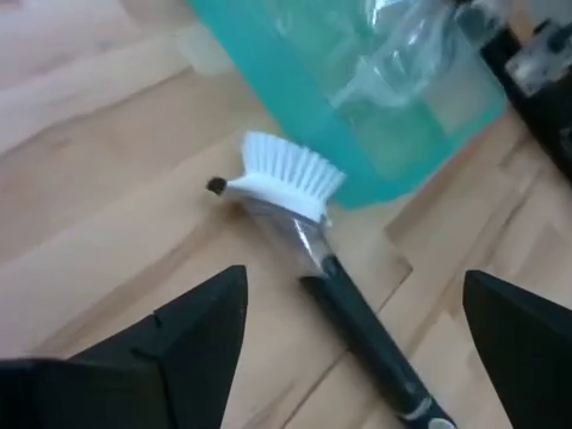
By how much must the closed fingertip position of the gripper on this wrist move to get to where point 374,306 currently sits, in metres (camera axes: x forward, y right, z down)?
(0.189, 0.048, 0.052)

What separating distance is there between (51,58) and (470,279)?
298 mm

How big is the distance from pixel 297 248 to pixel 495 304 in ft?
0.606

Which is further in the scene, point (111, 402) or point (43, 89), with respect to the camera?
point (43, 89)

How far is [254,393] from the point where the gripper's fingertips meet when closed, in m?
0.172

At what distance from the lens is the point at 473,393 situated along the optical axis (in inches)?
11.95

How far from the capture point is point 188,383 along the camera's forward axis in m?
0.072

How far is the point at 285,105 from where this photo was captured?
303 mm

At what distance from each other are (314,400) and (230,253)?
11.8cm

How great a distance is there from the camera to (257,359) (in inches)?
10.00

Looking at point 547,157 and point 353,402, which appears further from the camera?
point 547,157

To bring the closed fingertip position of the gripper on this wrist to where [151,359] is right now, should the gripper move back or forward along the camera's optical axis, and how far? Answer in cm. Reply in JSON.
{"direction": "back", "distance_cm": 4.6}

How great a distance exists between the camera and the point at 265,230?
10.70 inches

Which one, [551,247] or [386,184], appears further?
[551,247]

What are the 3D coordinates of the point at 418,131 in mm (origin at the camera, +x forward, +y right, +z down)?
(368, 131, -82)

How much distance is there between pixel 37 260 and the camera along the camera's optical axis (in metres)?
0.234

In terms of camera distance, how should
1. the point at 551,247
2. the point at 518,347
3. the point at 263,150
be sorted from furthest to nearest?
1. the point at 551,247
2. the point at 263,150
3. the point at 518,347

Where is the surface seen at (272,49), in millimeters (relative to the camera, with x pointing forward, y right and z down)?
(286, -9, -121)

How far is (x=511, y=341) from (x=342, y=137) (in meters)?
0.216

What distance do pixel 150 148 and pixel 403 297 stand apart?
22.5cm

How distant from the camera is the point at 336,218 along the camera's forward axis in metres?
0.311

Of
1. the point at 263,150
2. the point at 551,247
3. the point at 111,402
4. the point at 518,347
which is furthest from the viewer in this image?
the point at 551,247

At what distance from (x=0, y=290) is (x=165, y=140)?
13.3 centimetres

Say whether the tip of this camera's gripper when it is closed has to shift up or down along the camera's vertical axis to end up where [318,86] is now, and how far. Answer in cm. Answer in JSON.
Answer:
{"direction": "up", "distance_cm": 11.1}

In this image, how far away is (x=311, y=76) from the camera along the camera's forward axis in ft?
0.897

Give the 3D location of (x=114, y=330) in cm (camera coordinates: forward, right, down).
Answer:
(23.4, -9.9, 6.8)

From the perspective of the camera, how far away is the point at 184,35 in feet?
1.069
